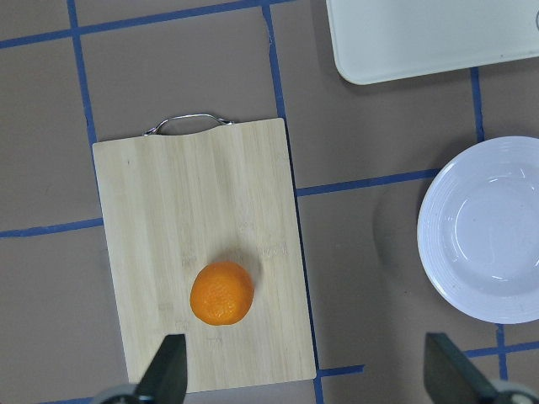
The orange lies at roughly 16.6 inches from the camera.
In reality, the orange is 2.8 inches wide.
